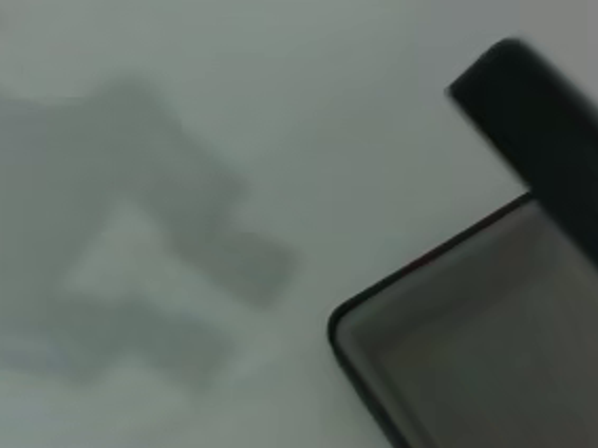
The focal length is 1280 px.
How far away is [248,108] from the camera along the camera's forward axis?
341 millimetres

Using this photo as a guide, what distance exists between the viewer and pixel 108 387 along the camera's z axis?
30.5 cm

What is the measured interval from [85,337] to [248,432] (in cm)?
5.0

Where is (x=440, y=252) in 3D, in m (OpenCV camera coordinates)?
(0.033, 0.007, 0.308)

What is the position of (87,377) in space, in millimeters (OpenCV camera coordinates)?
(-51, 37, 307)

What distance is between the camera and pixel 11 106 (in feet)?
1.170

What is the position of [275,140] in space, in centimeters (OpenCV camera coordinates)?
(-0.6, -2.1, 33.4)

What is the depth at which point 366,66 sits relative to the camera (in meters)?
0.344

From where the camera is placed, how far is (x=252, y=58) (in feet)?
1.148

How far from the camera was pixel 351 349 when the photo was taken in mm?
297

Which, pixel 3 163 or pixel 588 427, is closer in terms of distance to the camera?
pixel 588 427

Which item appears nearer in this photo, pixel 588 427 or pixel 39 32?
pixel 588 427

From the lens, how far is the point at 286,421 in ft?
0.963

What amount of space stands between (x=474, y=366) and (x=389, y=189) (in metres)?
0.053

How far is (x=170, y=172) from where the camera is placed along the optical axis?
33.4 cm

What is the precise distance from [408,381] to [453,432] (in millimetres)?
16

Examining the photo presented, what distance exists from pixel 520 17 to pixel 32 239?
0.455 ft

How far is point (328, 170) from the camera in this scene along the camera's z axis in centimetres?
32.6

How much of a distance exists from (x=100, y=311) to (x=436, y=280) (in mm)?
83

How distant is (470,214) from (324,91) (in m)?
0.055
